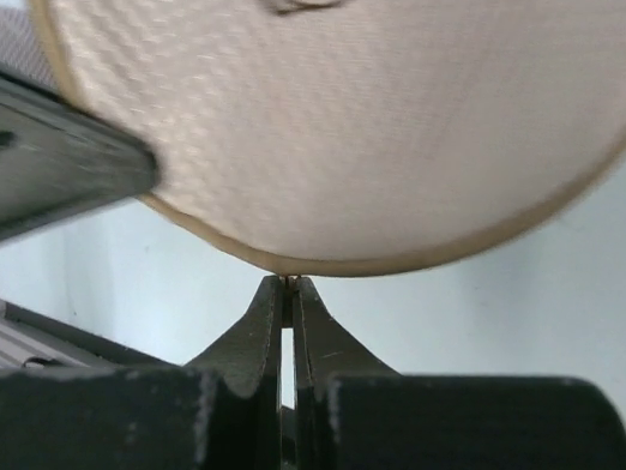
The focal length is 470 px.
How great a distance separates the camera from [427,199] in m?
0.129

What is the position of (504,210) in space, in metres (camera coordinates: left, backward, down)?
(-0.052, -0.130, -0.007)

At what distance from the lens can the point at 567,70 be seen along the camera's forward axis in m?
0.116

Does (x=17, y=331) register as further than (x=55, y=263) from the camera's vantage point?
Yes

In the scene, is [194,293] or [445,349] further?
[194,293]

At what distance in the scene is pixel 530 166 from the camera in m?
0.125

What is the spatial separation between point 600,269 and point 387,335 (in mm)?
111

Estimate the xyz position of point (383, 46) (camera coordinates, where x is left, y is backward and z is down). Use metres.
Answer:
(-0.017, -0.114, -0.046)

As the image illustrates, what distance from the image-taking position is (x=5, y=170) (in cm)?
11.5

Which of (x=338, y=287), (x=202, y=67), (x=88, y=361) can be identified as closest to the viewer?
(x=202, y=67)

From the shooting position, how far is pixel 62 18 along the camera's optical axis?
0.369 feet

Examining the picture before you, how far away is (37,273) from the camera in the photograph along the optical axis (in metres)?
0.536

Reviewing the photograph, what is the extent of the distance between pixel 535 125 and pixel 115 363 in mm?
451

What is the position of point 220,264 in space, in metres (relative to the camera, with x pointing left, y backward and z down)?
(0.069, -0.344, 0.022)

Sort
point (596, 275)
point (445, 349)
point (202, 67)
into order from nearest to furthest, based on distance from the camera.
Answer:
point (202, 67) → point (596, 275) → point (445, 349)

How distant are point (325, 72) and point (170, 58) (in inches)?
1.55

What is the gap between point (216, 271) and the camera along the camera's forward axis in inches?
13.68

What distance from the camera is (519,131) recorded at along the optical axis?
121 millimetres

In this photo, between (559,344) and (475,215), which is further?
(559,344)

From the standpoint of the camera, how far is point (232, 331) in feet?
0.327

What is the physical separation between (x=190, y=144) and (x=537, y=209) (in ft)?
0.315

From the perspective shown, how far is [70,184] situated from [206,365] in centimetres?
6.9
